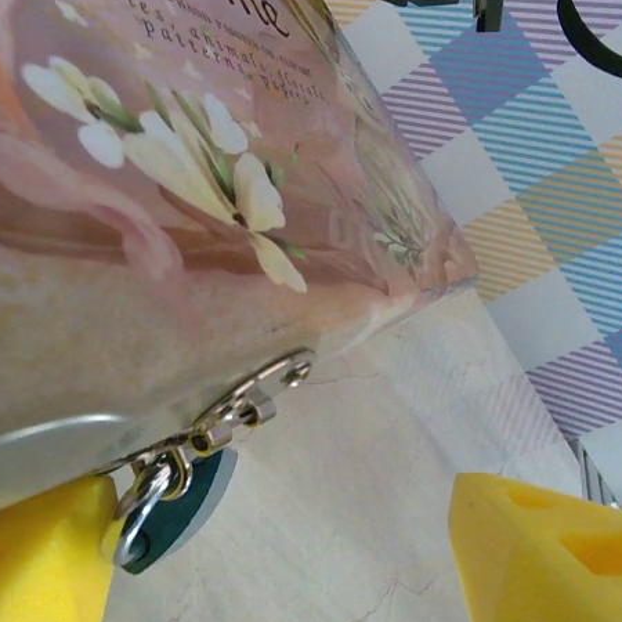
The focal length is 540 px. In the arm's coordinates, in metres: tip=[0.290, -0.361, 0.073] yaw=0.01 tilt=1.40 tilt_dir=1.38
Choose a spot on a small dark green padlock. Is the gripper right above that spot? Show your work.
Small dark green padlock: at (170, 510)
Going straight down, the gripper lands at: (98, 585)
Error right in the image ~ -0.015 m (measured parallel to the ground, though from here the point appears right of the landing spot)
Error up in the image ~ -0.003 m
Image right, in the arm's axes = (cos(yaw), sin(yaw)) = (cos(0.01), sin(0.01)) = (1.000, 0.010)
Image up, in the arm's axes = (-sin(yaw), cos(yaw)) = (-0.010, 1.000)
Move = error right * image right + error up * image up = -0.015 * (1.000, 0.010) + (-0.003) * (-0.010, 1.000) = (-0.015, -0.003) m
Goal = tip + move = (0.290, -0.361) + (-0.015, -0.003) = (0.275, -0.364) m
Length of the move = sqrt((-0.015)**2 + (-0.003)**2) = 0.015 m
Lined up (within 0.02 m)? 0.015 < 0.02, so yes
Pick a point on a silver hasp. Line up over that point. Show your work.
Silver hasp: at (260, 386)
Going straight down, the gripper lands at: (98, 585)
Error right in the image ~ -0.019 m (measured parallel to the ground, though from here the point appears right of the landing spot)
Error up in the image ~ 0.007 m
Image right, in the arm's axes = (cos(yaw), sin(yaw)) = (cos(0.01), sin(0.01)) = (1.000, 0.010)
Image up, in the arm's axes = (-sin(yaw), cos(yaw)) = (-0.010, 1.000)
Move = error right * image right + error up * image up = -0.019 * (1.000, 0.010) + 0.007 * (-0.010, 1.000) = (-0.019, 0.007) m
Goal = tip + move = (0.290, -0.361) + (-0.019, 0.007) = (0.271, -0.354) m
Length of the move = sqrt((-0.019)**2 + 0.007**2) = 0.02025 m
Lined up to begin with (within 0.02 m)? 0.02025 >= 0.02, so no
